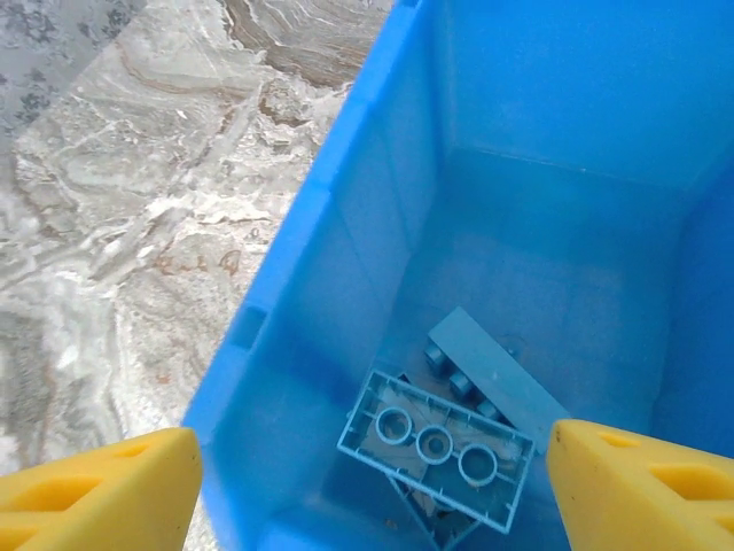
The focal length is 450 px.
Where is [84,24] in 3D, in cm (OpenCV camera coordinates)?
(-26.4, -23.3, 41.2)

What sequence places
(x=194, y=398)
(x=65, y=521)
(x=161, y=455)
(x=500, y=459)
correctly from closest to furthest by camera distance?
(x=65, y=521) < (x=161, y=455) < (x=194, y=398) < (x=500, y=459)

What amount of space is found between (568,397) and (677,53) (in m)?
0.146

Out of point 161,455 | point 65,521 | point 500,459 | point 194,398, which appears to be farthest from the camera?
point 500,459

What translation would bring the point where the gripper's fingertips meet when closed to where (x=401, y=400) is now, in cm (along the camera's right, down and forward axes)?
(1.2, 1.1, 7.5)

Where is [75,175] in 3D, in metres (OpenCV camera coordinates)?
(-0.213, -0.073, 0.322)

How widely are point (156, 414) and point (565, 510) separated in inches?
8.40

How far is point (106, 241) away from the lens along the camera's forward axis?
0.955ft

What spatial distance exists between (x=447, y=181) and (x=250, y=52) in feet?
0.659

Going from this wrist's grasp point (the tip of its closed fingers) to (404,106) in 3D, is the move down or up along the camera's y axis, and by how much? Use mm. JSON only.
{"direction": "up", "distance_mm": 102}

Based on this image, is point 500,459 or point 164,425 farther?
point 164,425

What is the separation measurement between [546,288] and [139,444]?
194 millimetres

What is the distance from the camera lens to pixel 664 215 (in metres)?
0.226

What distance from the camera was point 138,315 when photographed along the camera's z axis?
0.263m

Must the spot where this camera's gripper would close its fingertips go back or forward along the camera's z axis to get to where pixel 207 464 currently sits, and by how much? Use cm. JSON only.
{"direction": "forward", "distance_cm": 1.9}

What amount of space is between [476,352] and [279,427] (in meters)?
0.086

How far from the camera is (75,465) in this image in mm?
73

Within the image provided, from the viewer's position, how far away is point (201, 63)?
1.145 ft

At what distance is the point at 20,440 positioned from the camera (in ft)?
0.798

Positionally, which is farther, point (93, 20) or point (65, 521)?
point (93, 20)

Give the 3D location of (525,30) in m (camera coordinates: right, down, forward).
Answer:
(0.066, -0.103, 0.187)

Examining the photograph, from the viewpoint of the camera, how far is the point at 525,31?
0.187 m

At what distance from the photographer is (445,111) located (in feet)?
0.767

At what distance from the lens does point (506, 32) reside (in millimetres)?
191

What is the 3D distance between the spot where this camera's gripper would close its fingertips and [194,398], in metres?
0.052

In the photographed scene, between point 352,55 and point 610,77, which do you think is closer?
point 610,77

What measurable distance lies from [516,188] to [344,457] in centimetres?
16.6
